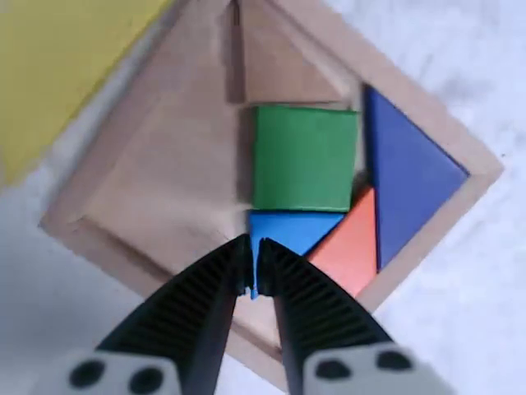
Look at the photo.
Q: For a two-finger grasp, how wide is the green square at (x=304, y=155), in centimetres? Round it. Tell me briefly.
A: It's about 3 centimeters across.
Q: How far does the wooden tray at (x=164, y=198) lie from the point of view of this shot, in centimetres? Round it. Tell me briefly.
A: Approximately 14 centimeters.
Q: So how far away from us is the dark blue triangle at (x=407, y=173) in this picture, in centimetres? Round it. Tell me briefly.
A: Somewhere near 13 centimeters.
